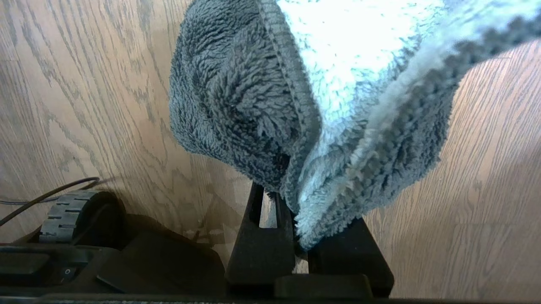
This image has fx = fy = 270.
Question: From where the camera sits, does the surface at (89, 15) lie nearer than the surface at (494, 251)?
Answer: Yes

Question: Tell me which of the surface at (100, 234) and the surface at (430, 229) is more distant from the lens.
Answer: surface at (430, 229)

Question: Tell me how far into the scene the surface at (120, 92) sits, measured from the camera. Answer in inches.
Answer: 17.9

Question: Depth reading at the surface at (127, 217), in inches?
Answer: 21.8

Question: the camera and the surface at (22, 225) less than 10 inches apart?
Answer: No

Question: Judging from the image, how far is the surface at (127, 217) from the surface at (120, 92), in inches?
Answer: 10.2

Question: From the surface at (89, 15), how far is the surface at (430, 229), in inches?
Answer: 28.7

